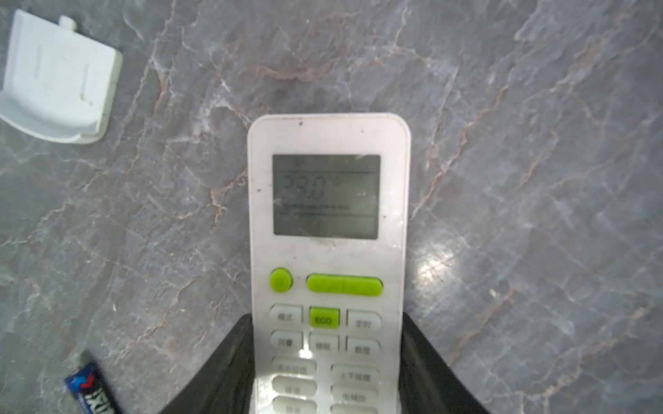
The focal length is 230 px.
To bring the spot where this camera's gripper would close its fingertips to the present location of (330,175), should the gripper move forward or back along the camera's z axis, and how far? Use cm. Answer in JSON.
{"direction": "back", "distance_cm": 1.8}

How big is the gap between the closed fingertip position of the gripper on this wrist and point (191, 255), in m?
0.066

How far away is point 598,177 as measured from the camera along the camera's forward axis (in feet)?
0.274

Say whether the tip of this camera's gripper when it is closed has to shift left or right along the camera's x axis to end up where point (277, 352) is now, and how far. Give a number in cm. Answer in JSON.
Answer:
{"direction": "left", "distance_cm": 1.7}

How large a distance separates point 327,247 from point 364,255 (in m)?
0.013

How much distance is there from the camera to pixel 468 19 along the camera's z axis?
0.082 meters

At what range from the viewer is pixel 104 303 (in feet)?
0.374

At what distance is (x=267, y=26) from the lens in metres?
0.090

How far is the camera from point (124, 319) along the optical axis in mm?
114

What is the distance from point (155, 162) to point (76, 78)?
46 mm

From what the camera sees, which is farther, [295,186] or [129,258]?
[129,258]

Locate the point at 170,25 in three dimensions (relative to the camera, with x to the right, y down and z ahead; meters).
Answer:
(-0.063, -0.066, 0.094)

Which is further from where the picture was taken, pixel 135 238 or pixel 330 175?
pixel 135 238

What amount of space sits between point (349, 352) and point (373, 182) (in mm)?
56

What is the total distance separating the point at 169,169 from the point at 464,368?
148 mm

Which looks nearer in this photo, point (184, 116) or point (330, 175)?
point (330, 175)

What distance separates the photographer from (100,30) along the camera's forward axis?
98 millimetres

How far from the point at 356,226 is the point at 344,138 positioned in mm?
27

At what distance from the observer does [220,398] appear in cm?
7.0

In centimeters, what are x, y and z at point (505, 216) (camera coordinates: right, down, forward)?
(6.8, 0.7, 8.8)

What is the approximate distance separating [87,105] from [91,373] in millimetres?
122

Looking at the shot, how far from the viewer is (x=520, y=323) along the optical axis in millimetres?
92

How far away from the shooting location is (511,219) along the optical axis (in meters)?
0.088

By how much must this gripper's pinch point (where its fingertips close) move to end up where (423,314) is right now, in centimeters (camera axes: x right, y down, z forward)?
(4.1, -0.6, 0.1)

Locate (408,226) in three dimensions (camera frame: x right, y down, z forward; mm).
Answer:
(33, 11, 92)
